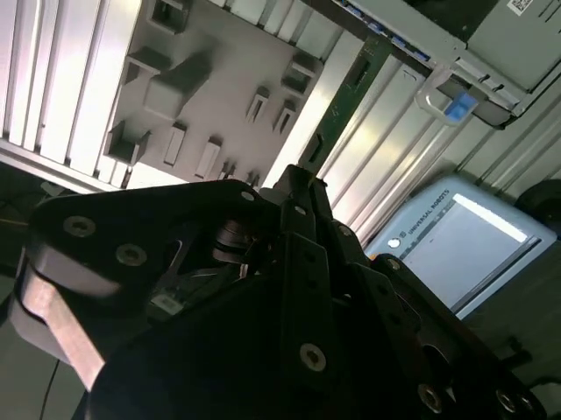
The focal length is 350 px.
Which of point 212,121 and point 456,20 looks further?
point 212,121

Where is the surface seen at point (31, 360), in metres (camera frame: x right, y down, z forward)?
(-1.043, 0.647, 1.443)

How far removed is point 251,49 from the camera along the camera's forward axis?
1.276 ft

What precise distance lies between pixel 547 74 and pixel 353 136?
0.224 meters

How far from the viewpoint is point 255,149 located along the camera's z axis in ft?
1.484

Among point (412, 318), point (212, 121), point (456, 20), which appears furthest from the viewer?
point (212, 121)

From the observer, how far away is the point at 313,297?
0.081 metres

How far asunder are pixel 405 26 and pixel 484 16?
5.6 centimetres

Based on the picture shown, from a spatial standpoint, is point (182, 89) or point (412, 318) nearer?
point (412, 318)

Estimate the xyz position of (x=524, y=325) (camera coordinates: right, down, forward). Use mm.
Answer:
(1338, 643, 1871)

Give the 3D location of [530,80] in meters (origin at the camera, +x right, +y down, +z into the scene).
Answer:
(0.184, -0.093, 0.251)

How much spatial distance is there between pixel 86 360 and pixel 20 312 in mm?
27

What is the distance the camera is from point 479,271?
0.531 metres

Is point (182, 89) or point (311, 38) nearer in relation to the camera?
point (182, 89)

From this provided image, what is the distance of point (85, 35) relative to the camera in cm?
38.7

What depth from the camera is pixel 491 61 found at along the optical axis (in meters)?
0.245

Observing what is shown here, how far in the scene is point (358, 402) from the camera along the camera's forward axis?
0.069 metres

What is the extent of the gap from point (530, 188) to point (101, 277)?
577mm

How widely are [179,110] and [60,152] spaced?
27.4 cm

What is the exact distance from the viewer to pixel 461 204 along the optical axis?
1.528 ft

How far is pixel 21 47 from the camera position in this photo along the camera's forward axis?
39.5 cm

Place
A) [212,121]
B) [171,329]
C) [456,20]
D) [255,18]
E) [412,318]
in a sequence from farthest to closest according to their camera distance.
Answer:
[212,121], [255,18], [456,20], [412,318], [171,329]

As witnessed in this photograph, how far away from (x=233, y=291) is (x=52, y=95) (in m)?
0.465
